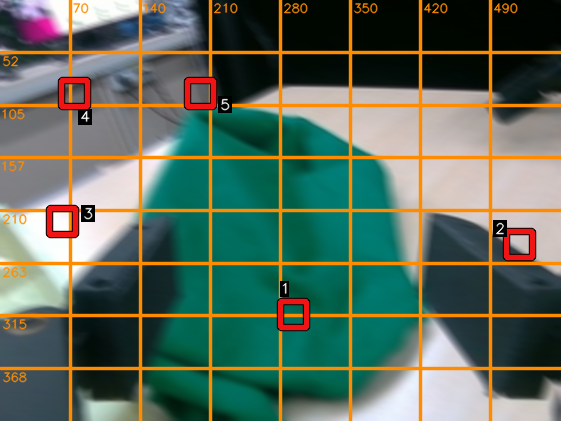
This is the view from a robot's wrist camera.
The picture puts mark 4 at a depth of 147 centimeters.
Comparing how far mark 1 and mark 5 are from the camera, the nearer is mark 1.
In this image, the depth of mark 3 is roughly 42 centimeters.
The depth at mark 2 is 25 centimeters.
